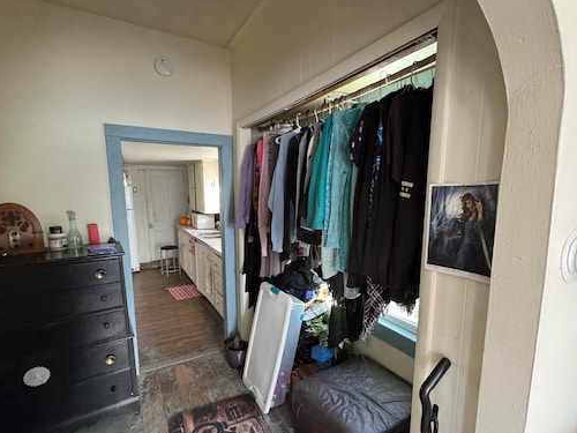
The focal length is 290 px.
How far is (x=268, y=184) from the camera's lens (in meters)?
1.95

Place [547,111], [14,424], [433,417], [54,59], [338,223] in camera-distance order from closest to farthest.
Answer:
1. [547,111]
2. [433,417]
3. [338,223]
4. [14,424]
5. [54,59]

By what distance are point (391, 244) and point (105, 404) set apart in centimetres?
212

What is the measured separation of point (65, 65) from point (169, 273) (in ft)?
12.9

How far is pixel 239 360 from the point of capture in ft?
7.86

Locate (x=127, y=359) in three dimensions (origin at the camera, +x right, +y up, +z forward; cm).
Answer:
(-107, -97, 196)

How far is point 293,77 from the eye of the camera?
1.67m

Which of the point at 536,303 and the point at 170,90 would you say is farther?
the point at 170,90

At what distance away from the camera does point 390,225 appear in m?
1.03

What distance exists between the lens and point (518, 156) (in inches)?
23.5

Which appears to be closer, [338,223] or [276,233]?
[338,223]

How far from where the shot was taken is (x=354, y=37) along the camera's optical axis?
1.22 metres

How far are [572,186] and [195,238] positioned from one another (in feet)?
13.7

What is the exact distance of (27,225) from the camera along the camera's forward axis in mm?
1967

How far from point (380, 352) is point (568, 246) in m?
1.46

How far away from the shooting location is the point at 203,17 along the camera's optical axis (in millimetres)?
2200

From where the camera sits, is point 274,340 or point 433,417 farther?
point 274,340

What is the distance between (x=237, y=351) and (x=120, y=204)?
1.49 meters

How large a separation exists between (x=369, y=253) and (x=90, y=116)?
2195 millimetres

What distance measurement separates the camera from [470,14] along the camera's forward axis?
0.79 meters

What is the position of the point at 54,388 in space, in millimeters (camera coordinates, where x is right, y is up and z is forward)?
(-1386, -1036, 1763)

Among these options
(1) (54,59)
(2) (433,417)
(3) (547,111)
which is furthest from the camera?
(1) (54,59)

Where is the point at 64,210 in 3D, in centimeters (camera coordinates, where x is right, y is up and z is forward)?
(-155, 3, 216)
